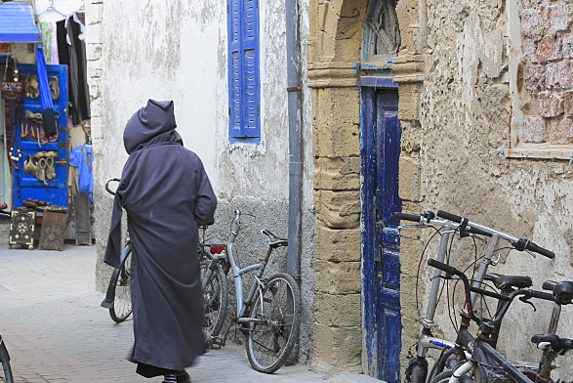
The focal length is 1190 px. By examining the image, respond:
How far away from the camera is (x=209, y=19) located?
10.7 metres

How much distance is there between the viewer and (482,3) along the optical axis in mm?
6721

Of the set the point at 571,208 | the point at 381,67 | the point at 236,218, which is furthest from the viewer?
the point at 236,218

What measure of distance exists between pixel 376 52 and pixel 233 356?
2653 millimetres

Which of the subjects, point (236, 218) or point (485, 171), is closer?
point (485, 171)

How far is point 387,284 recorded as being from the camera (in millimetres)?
8394

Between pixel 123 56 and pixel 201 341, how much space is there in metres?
5.48

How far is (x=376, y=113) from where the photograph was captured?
852 centimetres

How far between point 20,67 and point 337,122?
10.1m

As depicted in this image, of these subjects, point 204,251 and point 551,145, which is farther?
point 204,251

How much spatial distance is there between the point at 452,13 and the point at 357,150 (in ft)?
5.99

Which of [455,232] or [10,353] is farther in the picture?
[10,353]

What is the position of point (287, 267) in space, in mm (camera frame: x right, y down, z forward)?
(8, 576, 9070)

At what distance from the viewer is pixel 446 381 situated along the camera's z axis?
19.5 feet

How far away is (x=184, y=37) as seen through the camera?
11.3 m

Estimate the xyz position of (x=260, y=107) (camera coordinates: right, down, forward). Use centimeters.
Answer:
(-21, -68, 967)

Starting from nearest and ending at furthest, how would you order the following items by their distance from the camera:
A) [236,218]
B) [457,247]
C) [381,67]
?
[457,247]
[381,67]
[236,218]

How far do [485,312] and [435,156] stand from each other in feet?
3.32

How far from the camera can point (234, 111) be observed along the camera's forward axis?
10.1 meters

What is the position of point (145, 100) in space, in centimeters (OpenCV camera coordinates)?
(-143, -93, 1218)

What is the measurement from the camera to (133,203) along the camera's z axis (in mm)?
7937

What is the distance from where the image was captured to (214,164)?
420 inches

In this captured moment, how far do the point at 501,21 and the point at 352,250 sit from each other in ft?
8.29
